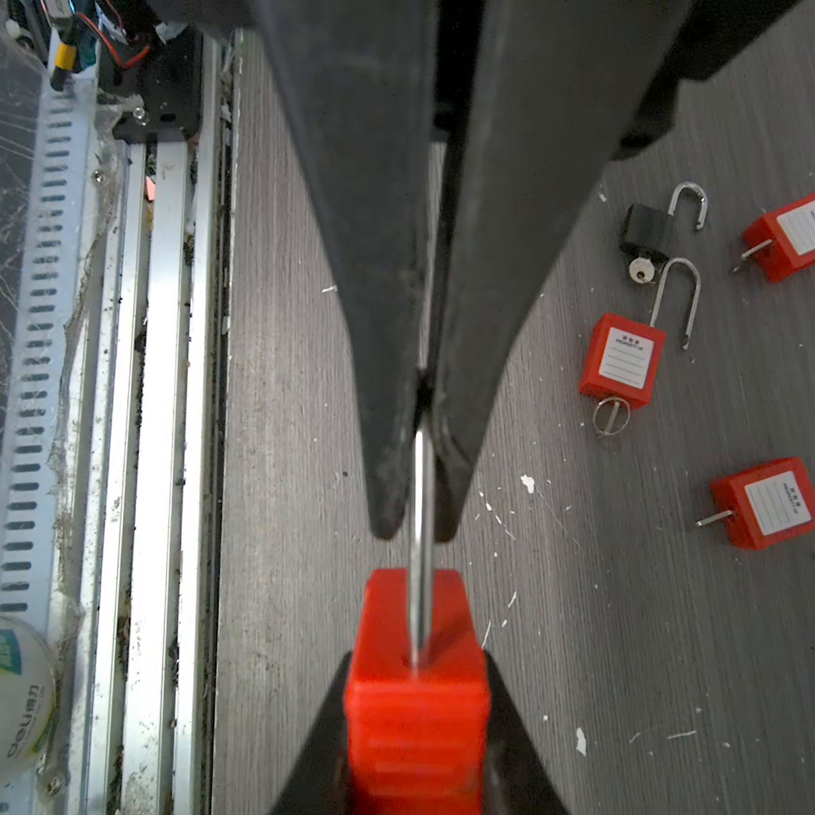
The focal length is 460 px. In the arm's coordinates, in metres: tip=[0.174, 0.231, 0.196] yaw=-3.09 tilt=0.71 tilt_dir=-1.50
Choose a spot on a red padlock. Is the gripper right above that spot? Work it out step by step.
Red padlock: pixel (418, 705)
Going straight down, the gripper lands at: (410, 671)
Offset right in the image ~ 0.001 m
Offset up in the image ~ 0.004 m
Image right, in the arm's axes = (cos(yaw), sin(yaw)) = (cos(-3.09), sin(-3.09)) = (-0.999, -0.052)
Image up, in the arm's axes = (-sin(yaw), cos(yaw)) = (0.052, -0.999)
Move = offset right * image right + offset up * image up = 0.001 * (-0.999, -0.052) + 0.004 * (0.052, -0.999) = (-0.001, -0.004) m
Goal = tip + move = (0.174, 0.231) + (-0.001, -0.004) = (0.173, 0.227) m
Distance to move = sqrt((-0.001)**2 + (-0.004)**2) = 0.004 m
Lined up (within 0.02 m)? 0.004 < 0.02, so yes
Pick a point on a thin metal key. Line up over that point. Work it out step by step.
Thin metal key: pixel (421, 494)
Going straight down, the gripper lands at: (410, 671)
Offset right in the image ~ 0.002 m
Offset up in the image ~ 0.032 m
Image right, in the arm's axes = (cos(yaw), sin(yaw)) = (cos(-3.09), sin(-3.09)) = (-0.999, -0.052)
Image up, in the arm's axes = (-sin(yaw), cos(yaw)) = (0.052, -0.999)
Move = offset right * image right + offset up * image up = 0.002 * (-0.999, -0.052) + 0.032 * (0.052, -0.999) = (0.000, -0.032) m
Goal = tip + move = (0.174, 0.231) + (0.000, -0.032) = (0.174, 0.199) m
Distance to move = sqrt(0.000**2 + (-0.032)**2) = 0.032 m
Lined up already (within 0.02 m)? 0.032 >= 0.02, so no
